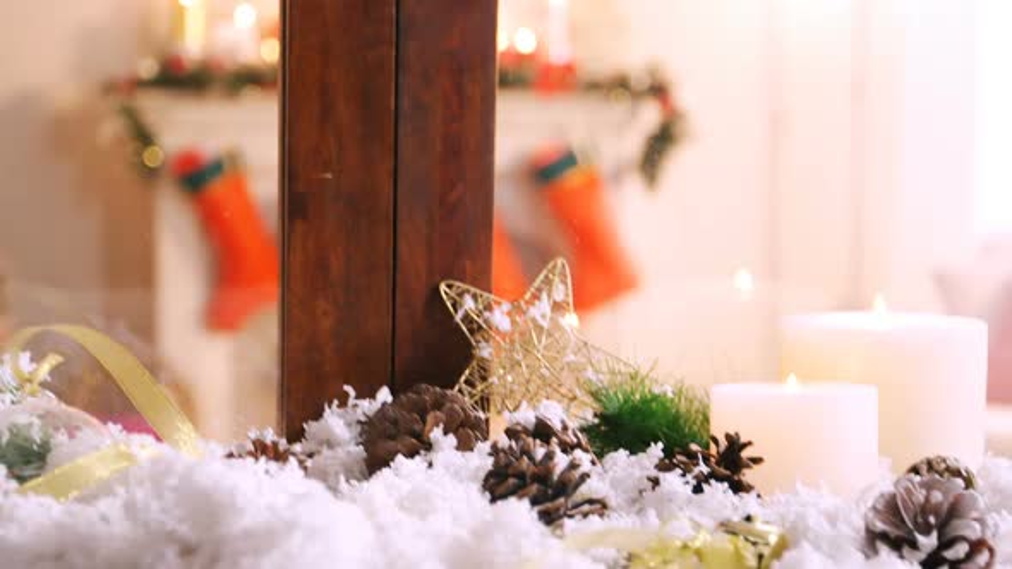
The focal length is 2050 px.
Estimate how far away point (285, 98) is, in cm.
107.7
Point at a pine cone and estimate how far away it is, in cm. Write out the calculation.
Position in the image: (419, 425)
Opposite edges: (362, 439), (477, 410)
Size in pixels = sqrt((477 - 362)^2 + (439 - 410)^2) = 119 px
True size ≈ 5.6 cm
Depth = focal length * true size / size in pixels = 2050 * 5.6 / 119 = 96.5 cm
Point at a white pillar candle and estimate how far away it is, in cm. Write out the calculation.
Position in the image: (903, 376)
Opposite edges: (788, 317), (985, 419)
Size in pixels = sqrt((985 - 788)^2 + (419 - 317)^2) = 222 px
True size ≈ 11.6 cm
Depth = focal length * true size / size in pixels = 2050 * 11.6 / 222 = 107.1 cm
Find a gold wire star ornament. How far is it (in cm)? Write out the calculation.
Position in the image: (527, 345)
Opposite edges: (439, 290), (602, 379)
Size in pixels = sqrt((602 - 439)^2 + (379 - 290)^2) = 186 px
True size ≈ 9.9 cm
Depth = focal length * true size / size in pixels = 2050 * 9.9 / 186 = 109.1 cm
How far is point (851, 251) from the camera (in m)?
1.34
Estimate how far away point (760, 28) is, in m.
1.26
